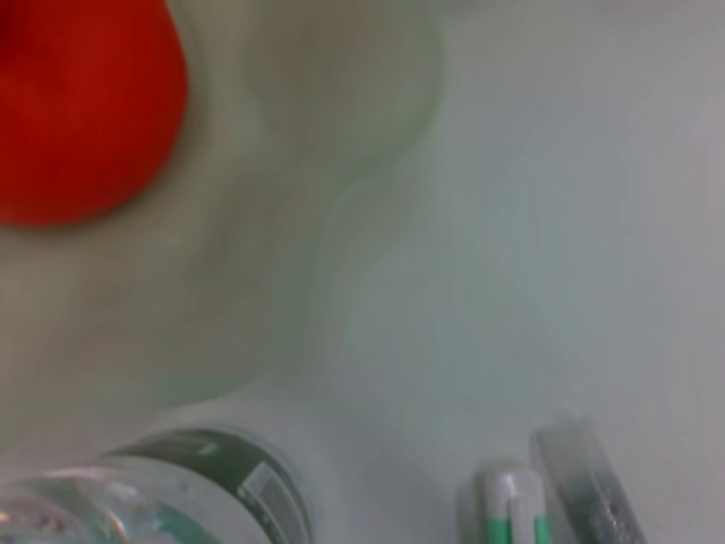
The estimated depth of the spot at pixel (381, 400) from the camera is 20 cm.
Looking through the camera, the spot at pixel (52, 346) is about 20 cm away.
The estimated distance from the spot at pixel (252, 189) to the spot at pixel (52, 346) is 7 cm.
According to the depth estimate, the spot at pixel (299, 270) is 20 cm from the camera.
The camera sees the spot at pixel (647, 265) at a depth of 21 cm.
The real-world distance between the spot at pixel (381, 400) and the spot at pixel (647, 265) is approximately 9 cm.
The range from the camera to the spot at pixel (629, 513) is 19 cm.
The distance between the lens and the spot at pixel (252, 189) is 21 cm.
